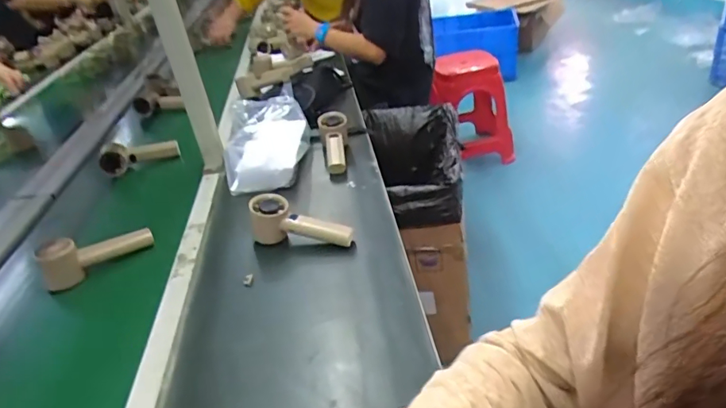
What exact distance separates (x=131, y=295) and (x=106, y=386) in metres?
0.160

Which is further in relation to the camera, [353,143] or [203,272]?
[353,143]

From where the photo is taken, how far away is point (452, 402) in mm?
338

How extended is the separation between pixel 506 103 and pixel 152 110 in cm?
171.1

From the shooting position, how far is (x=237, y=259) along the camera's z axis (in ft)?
2.380

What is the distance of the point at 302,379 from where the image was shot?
0.549 m

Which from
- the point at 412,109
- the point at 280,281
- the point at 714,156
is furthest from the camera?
the point at 412,109

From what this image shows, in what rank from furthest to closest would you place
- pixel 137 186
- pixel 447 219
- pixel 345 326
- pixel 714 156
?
pixel 447 219
pixel 137 186
pixel 345 326
pixel 714 156

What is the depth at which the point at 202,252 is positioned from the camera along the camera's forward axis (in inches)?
28.40

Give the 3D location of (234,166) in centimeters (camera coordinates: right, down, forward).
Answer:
(-22.8, -6.7, 89.5)

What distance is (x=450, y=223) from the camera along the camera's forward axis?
117.8 cm

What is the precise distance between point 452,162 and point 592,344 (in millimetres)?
895

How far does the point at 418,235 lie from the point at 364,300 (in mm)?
544

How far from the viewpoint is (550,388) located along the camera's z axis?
365 millimetres

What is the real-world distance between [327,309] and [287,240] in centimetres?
16.8

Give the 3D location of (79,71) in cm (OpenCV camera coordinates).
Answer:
(-87.2, -40.9, 154.8)

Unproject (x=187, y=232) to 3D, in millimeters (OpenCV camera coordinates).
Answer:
(-278, 46, 799)

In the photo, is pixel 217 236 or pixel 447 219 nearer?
pixel 217 236

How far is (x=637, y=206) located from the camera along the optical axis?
28.1cm

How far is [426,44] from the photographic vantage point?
1573mm

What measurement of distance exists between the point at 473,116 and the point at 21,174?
1.934 meters

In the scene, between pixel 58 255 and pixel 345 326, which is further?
pixel 58 255

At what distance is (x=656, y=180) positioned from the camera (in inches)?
10.66
